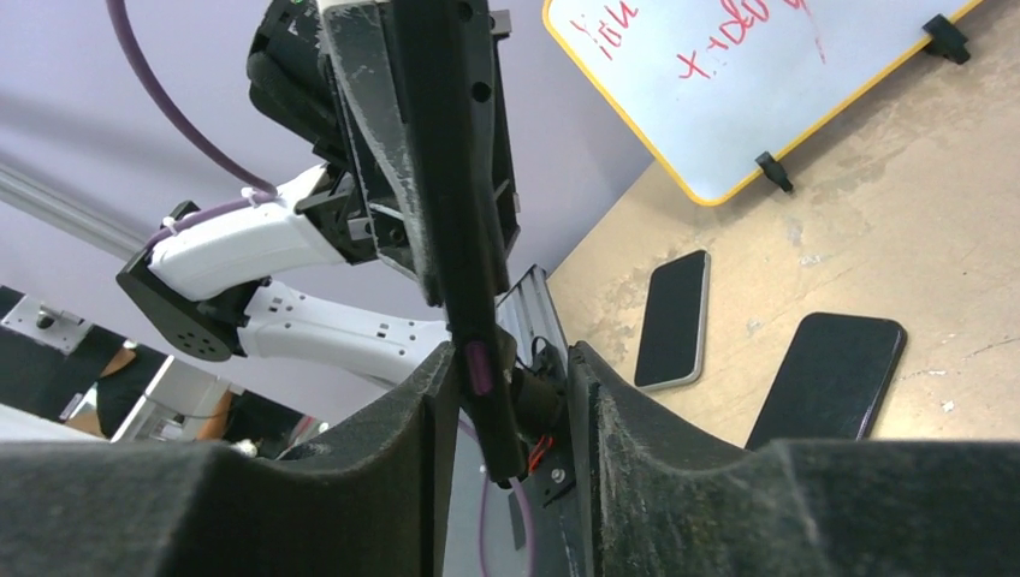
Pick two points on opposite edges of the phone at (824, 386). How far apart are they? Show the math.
True size ≈ 6.7 cm
Endpoints: (781, 367), (875, 409)
Apparent size = √((875 − 781)² + (409 − 367)²) = 103 px
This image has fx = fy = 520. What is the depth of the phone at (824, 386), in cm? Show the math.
Depth = focal length × true size ÷ apparent size = 520 × 6.7 ÷ 103 = 33.8 cm
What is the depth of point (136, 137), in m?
0.650
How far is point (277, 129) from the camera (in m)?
0.664
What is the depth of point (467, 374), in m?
0.137
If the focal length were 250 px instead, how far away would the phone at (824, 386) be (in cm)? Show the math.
Depth = focal length × true size ÷ apparent size = 250 × 6.7 ÷ 103 = 16.3 cm
